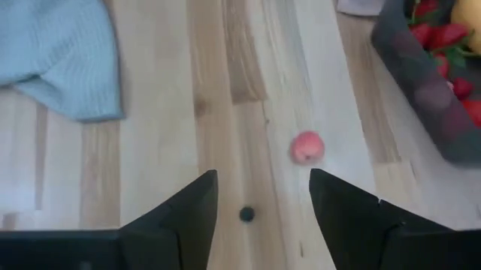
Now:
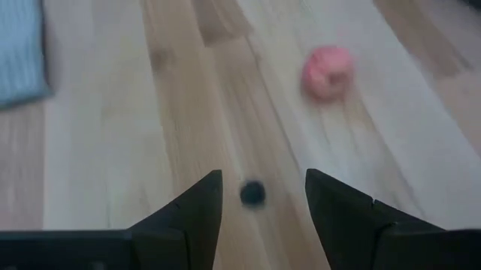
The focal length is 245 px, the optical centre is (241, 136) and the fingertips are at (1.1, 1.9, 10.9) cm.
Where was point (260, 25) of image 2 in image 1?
[273, 96]
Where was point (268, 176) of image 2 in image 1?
[259, 203]
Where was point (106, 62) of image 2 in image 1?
[163, 102]
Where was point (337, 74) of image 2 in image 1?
[310, 155]
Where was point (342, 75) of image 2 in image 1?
[313, 156]
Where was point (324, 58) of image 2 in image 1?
[305, 142]
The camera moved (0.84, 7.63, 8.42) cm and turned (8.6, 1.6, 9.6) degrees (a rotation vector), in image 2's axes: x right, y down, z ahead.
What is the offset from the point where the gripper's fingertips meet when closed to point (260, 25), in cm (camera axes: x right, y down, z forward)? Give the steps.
In image 1: (273, 96)
Lens distortion: small
Corrected for the turn = (273, 96) rotated by (-8.6, -1.6, -9.6) degrees = (262, 129)
Disparity in y = 129 - 25 = 104 px
Pixels from centre = 129 - 136 = -7 px
Depth = (focal length · move down - pixels from centre · move ahead) / disparity = (245 · 7.63 - (-7) · 8.42) / 104 = (1869.35 - (-58.94)) / 104 = 1928.29 / 104 = 18.5 cm
Right of the camera = (x - centre x) · depth / focal length = (260 - 241) · 18.5 / 245 = 1.4 cm
Down from the camera = (y - centre y) · depth / focal length = (25 - 136) · 18.5 / 245 = -8.4 cm
Offset = (right, down, depth) - fingertips = (1.4, -8.4, 18.5) - (1.1, 1.9, 10.9) = (0.3, -10.3, 7.6) cm
Would closing now pinch that exact spot? no
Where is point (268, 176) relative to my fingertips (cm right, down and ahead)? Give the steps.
In image 1: (259, 203)
Lens distortion: small
Corrected for the turn = (259, 203) rotated by (-8.6, -1.6, -9.6) degrees = (268, 240)
Disparity in y = 240 - 176 = 64 px
Pixels from centre = 240 - 136 = 104 px
Depth = (focal length · move down - pixels from centre · move ahead) / disparity = (245 · 7.63 - 104 · 8.42) / 64 = (1869.35 - 875.68) / 64 = 993.67 / 64 = 15.5 cm
Right of the camera = (x - centre x) · depth / focal length = (268 - 241) · 15.5 / 245 = 1.7 cm
Down from the camera = (y - centre y) · depth / focal length = (176 - 136) · 15.5 / 245 = 2.5 cm
Offset = (right, down, depth) - fingertips = (1.7, 2.5, 15.5) - (1.1, 1.9, 10.9) = (0.6, 0.6, 4.6) cm
Would closing now pinch that exact spot? no
